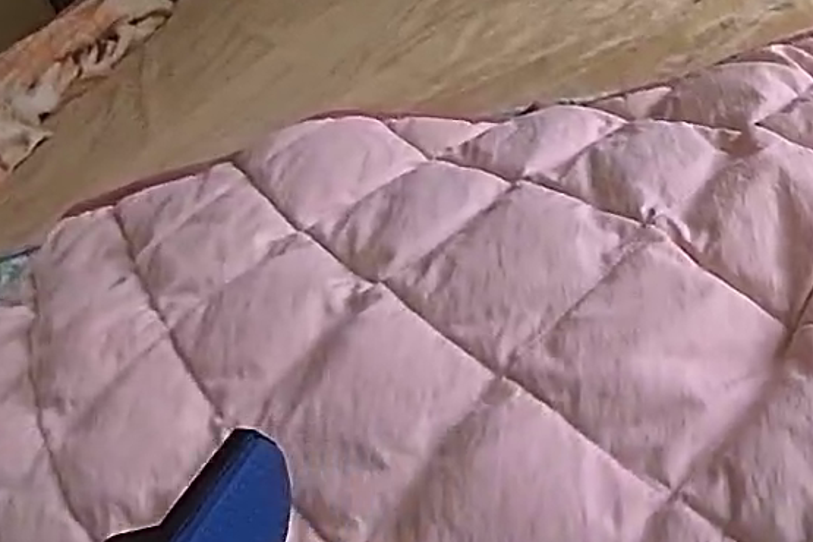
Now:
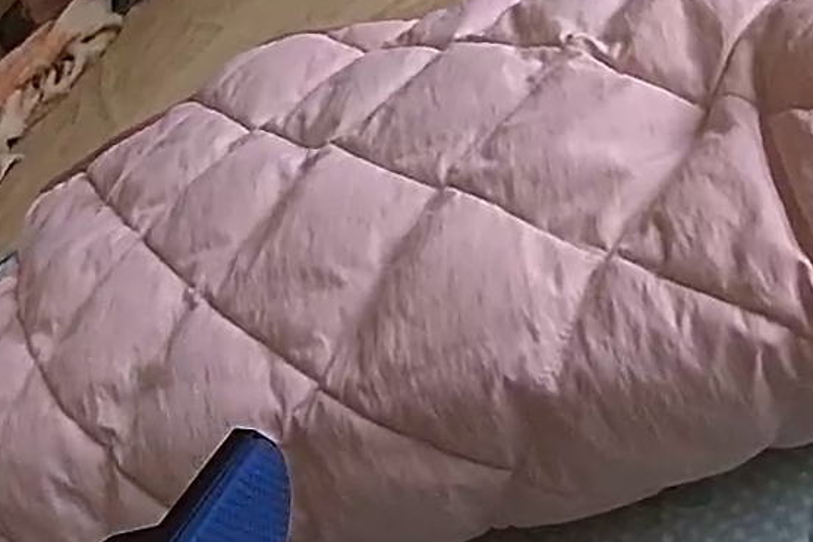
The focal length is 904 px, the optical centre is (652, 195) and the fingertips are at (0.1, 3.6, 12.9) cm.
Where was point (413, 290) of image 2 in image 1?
[461, 498]
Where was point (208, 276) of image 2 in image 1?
[238, 409]
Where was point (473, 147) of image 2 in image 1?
[538, 333]
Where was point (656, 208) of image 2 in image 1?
[728, 454]
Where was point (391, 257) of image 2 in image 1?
[440, 447]
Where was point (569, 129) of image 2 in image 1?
[644, 340]
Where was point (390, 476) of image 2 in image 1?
out of view
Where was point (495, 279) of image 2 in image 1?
[551, 508]
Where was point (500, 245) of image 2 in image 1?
[559, 468]
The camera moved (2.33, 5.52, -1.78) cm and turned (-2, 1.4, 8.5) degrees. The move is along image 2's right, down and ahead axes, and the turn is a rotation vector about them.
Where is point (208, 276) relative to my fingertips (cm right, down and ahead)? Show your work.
Same point in image 1: (238, 409)
Lens distortion: too large to triangulate
Estimated depth ≈ 29.6 cm
Right of the camera ≈ -15.9 cm
Down from the camera ≈ 2.9 cm
Offset = (right, down, depth) - fingertips = (-15.9, 2.9, 29.6) - (0.1, 3.6, 12.9) = (-16.0, -0.7, 16.7) cm
Would the fingertips close on that exact spot? no
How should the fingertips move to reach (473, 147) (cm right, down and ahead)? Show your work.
Same point in image 1: (538, 333)
Lens distortion: small
Without the rotation = (538, 333) rotated by (2, -1.4, -8.5) degrees = (536, 318)
Shift in y = 318 - 147 = 171 px
Pixels from centre = 318 - 195 = 123 px
Depth = (focal length × move down - pixels from centre × move ahead) / shift = (904 × 5.52 - 123 × (-1.78)) / 171 = (4990.08 - (-218.94)) / 171 = 5209.02 / 171 = 30.5 cm
Right of the camera = (x - centre x) × depth / focal length = (473 - 652) × 30.5 / 904 = -6.0 cm
Down from the camera = (y - centre y) × depth / focal length = (147 - 195) × 30.5 / 904 = -1.6 cm
Offset = (right, down, depth) - fingertips = (-6.0, -1.6, 30.5) - (0.1, 3.6, 12.9) = (-6.1, -5.2, 17.6) cm
Would the fingertips close on that exact spot? no
